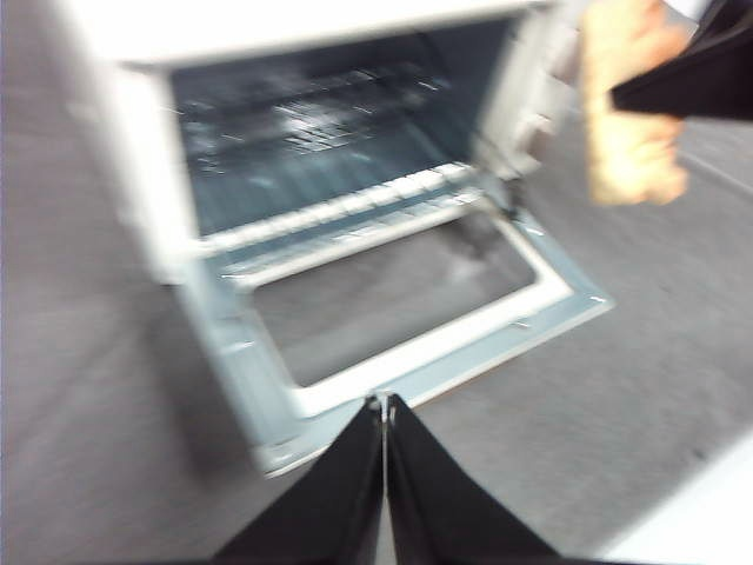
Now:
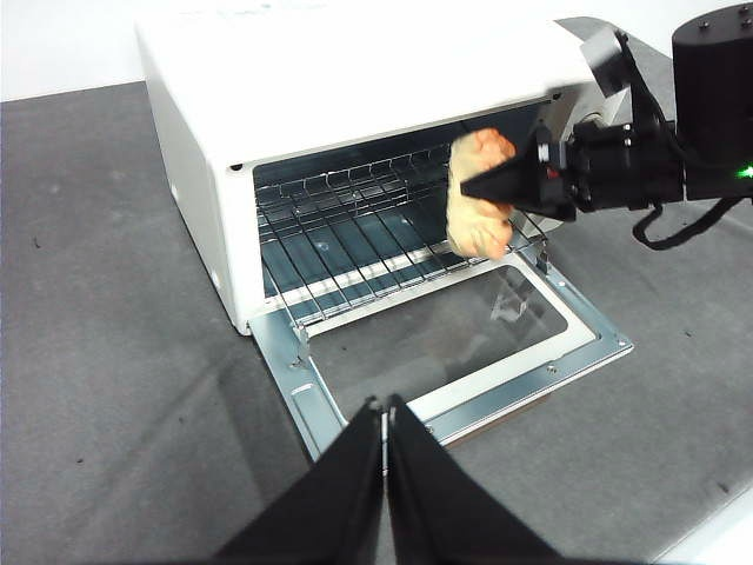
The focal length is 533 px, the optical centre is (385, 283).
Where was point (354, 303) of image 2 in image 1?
[300, 249]
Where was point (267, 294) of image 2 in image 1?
[194, 237]
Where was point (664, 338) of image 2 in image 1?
[640, 293]
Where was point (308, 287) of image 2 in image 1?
[245, 230]
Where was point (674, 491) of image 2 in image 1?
[649, 459]
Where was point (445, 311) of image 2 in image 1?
[406, 260]
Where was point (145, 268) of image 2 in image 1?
[50, 203]
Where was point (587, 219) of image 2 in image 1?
[562, 161]
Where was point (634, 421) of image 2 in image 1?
[608, 383]
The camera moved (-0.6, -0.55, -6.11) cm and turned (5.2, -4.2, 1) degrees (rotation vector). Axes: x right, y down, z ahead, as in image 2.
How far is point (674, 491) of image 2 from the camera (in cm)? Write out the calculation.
Same point in image 1: (649, 459)
Lens distortion: small
Corrected for the turn = (649, 459) rotated by (-5.2, 4.2, -1) degrees = (714, 518)
Parallax in x = 714 - 674 = 40 px
Pixels from centre = 714 - 385 = 329 px
Depth = (focal length * move right - pixels from centre * move ahead) / parallax = (533 * (-0.6) - 329 * (-6.11)) / 40 = (-319.8 - (-2010.19)) / 40 = 1690.39 / 40 = 42.3 cm
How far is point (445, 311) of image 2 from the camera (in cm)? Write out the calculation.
Same point in image 1: (406, 260)
Lens distortion: small
Corrected for the turn = (406, 260) rotated by (-5.2, 4.2, -1) degrees = (445, 308)
Parallax in y = 308 - 311 = -3 px, too small to triangulate
Depth by eye ~ 51.9 cm
